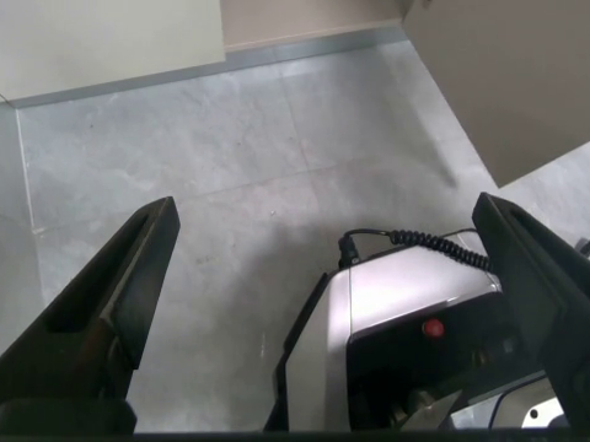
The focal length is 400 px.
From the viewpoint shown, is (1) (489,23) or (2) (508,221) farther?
(1) (489,23)

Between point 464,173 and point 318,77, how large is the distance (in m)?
0.400

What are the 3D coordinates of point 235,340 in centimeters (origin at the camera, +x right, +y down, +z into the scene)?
(-11.5, 23.1, 77.2)

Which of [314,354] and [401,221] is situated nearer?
[314,354]

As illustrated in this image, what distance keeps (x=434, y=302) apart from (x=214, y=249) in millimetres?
439

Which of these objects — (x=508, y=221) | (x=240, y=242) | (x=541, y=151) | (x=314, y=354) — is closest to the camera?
(x=508, y=221)

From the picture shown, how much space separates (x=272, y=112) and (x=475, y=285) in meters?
0.563

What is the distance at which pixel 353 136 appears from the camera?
90.8 centimetres

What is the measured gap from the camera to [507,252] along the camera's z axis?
0.166 m

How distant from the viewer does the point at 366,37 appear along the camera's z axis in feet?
3.057

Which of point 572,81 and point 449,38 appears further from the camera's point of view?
point 449,38

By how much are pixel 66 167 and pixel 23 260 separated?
0.668ft

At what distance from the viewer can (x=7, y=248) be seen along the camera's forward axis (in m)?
0.686

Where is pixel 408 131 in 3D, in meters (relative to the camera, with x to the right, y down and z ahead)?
(0.263, -0.205, 0.926)

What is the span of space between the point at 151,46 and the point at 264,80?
289 mm

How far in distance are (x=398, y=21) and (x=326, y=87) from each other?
204 mm

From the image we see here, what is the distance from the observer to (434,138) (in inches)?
36.53

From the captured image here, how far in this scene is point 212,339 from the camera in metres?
0.769

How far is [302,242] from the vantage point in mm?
832

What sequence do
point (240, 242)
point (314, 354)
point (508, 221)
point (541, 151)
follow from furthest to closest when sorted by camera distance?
point (240, 242) > point (541, 151) > point (314, 354) > point (508, 221)

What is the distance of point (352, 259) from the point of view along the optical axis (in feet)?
1.950

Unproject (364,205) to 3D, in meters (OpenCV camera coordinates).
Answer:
(0.150, -0.033, 0.867)

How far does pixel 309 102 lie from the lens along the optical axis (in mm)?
917
